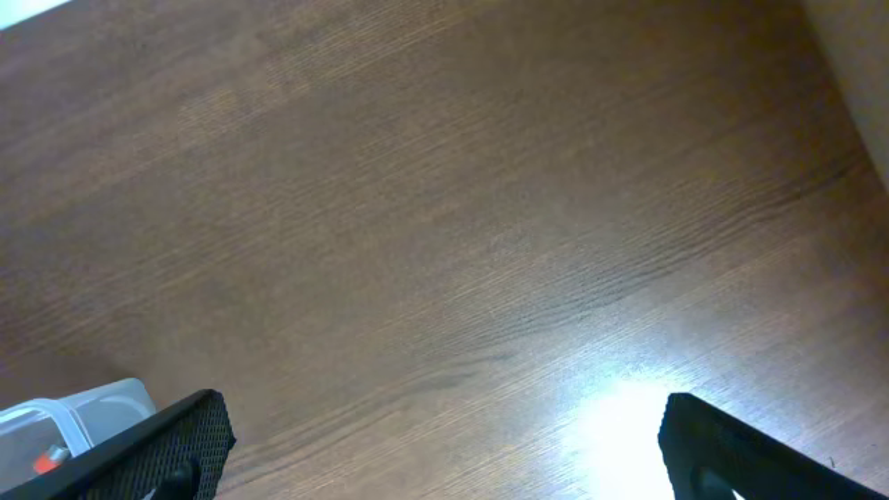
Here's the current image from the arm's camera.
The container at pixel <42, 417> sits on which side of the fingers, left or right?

left

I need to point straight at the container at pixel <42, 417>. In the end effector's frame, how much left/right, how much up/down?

241mm to the left, 133mm down

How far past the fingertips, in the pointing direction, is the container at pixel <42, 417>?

about 129mm

